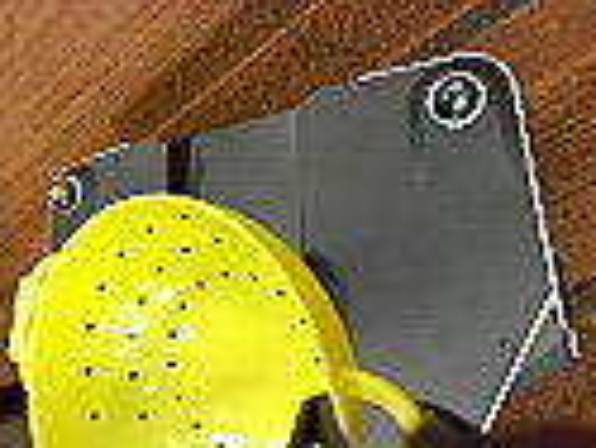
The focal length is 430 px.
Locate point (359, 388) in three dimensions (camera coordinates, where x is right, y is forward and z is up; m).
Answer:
(0.021, 0.146, -0.056)

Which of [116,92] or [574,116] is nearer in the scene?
[574,116]

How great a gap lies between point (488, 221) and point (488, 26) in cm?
42.5

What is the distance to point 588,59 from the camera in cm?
60.1

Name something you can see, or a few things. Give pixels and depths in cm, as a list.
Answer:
- yellow-green bowl [178,336]: 17.8 cm

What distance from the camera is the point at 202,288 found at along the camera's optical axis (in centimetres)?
17.8

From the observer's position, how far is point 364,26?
2.474ft

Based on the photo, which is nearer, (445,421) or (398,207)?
(445,421)

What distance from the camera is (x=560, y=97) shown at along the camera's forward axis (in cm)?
61.4

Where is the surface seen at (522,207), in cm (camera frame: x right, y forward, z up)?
(20.2, 38.6, 1.5)

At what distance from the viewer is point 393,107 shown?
1.490 feet

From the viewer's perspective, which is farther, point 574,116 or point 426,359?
point 574,116

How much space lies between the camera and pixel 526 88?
633mm

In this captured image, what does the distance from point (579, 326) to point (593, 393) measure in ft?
0.302

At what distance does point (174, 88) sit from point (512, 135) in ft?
2.409

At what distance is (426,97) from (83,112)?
89.6 centimetres

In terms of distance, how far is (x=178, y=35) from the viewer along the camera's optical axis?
0.928 metres

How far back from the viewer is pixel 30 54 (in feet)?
3.723
